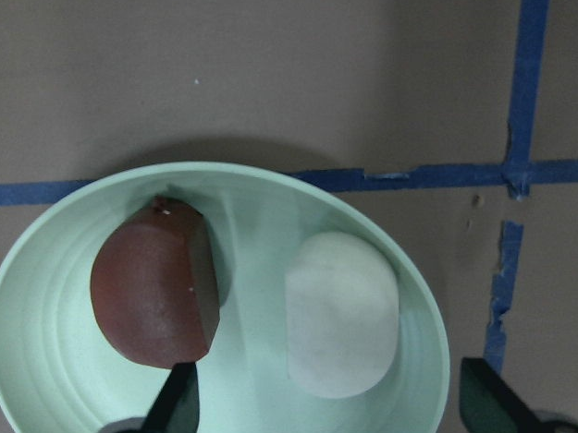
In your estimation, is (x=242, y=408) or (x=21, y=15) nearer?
(x=21, y=15)

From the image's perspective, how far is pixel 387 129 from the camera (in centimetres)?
17.1

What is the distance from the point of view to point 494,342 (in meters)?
0.203

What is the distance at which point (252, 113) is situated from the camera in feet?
0.561

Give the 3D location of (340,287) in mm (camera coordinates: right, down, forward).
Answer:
(19, 26, 155)

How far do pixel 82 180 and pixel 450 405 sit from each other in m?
0.207

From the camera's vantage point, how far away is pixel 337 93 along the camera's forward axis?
0.548ft

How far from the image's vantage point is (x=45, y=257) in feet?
0.590

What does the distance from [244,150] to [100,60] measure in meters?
0.065

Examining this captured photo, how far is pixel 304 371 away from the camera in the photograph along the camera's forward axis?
6.41 inches

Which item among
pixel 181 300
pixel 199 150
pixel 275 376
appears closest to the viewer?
pixel 181 300

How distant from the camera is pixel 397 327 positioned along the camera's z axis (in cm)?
16.3

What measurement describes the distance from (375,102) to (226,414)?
16.9cm

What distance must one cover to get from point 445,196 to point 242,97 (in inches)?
3.64

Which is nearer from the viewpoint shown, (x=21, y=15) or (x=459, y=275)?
(x=21, y=15)

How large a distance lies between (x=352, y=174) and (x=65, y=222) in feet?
0.383

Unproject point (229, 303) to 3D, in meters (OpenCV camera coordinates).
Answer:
(-0.027, 0.040, 0.198)

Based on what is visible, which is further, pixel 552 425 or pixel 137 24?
pixel 137 24

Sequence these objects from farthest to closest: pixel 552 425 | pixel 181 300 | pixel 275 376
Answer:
pixel 275 376 > pixel 181 300 > pixel 552 425

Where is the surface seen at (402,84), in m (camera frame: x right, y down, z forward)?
(0.044, -0.051, 0.165)

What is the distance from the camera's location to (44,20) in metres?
0.162

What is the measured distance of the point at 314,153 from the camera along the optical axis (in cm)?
17.6

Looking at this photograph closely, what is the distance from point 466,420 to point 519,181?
0.316 feet
